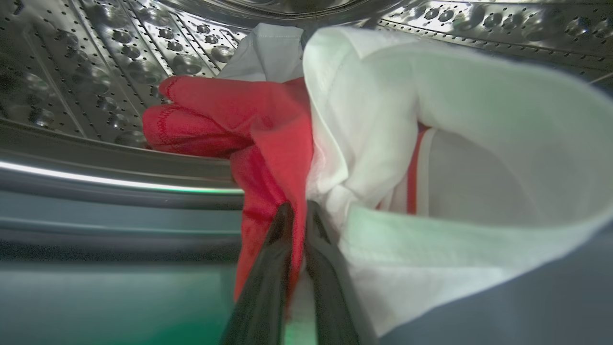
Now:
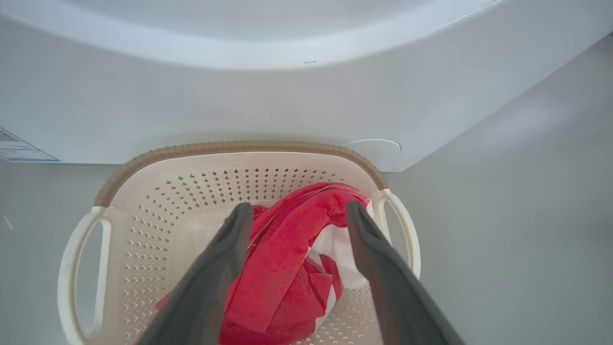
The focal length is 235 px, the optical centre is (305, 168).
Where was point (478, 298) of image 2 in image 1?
out of view
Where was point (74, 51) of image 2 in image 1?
out of view
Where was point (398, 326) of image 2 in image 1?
on the gripper
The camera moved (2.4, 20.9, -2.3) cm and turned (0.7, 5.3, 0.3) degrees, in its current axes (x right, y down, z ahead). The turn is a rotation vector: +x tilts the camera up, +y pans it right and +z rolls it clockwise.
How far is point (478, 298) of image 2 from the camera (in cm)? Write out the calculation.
In image 1: out of view, so can't triangulate
Depth ≈ 40.7 cm
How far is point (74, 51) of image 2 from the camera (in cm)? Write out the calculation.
In image 1: out of view, so can't triangulate
Depth ≈ 15.4 cm
